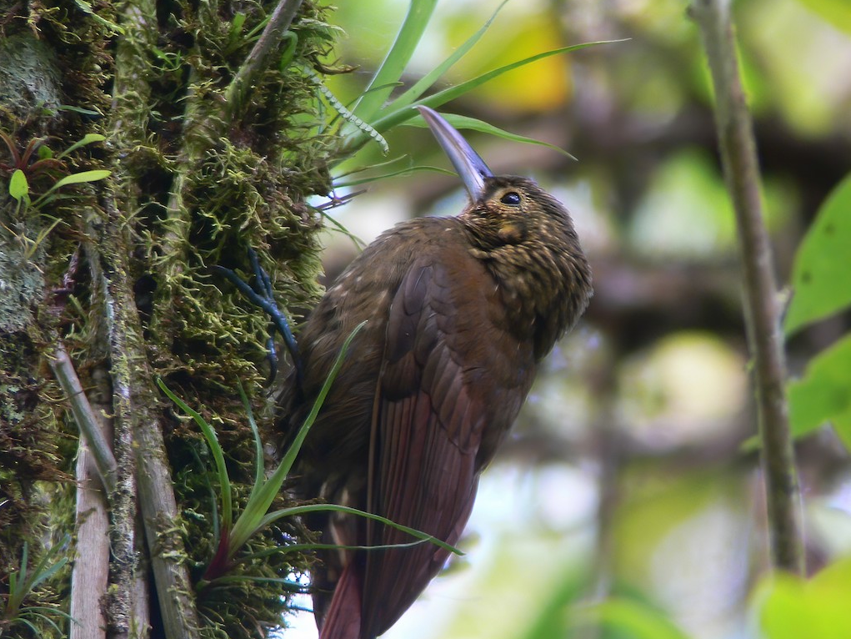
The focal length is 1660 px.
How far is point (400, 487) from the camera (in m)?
0.568
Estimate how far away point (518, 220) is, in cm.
65.5
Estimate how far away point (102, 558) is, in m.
0.417
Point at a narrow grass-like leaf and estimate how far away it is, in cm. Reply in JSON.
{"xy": [453, 93], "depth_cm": 46.8}
